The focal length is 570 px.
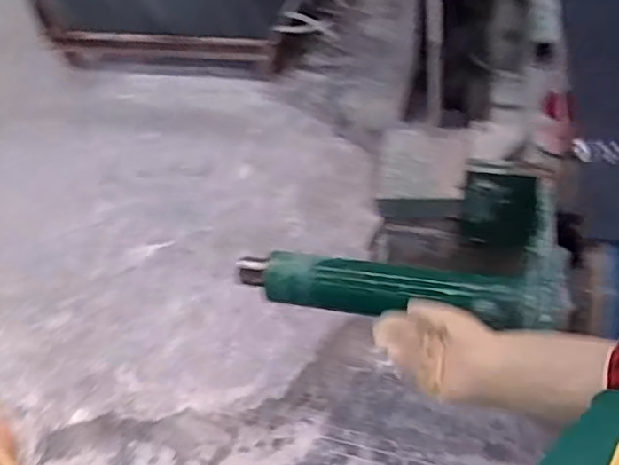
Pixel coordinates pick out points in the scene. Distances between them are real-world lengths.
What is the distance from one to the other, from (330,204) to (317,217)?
7.2cm

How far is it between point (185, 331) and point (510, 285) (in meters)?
1.08

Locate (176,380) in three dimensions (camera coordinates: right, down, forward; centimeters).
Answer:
(-37.0, 40.9, 157.1)

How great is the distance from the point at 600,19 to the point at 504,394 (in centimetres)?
76.1

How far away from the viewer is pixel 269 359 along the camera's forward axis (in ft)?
5.21

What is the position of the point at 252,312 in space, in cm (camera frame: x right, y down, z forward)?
(-16.9, 23.8, 168.0)

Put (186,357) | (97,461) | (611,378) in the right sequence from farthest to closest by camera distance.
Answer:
(186,357), (97,461), (611,378)

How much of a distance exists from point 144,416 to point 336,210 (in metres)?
0.90

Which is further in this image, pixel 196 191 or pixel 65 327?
pixel 196 191

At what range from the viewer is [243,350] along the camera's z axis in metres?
1.61

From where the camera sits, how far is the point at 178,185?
216.1 cm

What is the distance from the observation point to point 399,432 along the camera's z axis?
1391 mm

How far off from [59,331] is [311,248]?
823 millimetres

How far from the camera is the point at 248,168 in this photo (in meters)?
2.20

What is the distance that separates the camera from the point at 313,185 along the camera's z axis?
6.855 ft

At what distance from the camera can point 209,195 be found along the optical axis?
2.12m

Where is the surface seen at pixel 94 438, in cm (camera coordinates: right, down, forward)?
(-56.2, 53.9, 148.2)

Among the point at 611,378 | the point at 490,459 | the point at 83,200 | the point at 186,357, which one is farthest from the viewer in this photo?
the point at 83,200

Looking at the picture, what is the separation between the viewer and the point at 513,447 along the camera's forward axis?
1.32 m

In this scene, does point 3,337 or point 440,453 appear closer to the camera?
point 440,453

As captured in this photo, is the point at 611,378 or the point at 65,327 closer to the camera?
the point at 611,378

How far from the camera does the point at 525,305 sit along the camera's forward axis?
0.80m

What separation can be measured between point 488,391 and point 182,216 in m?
1.59
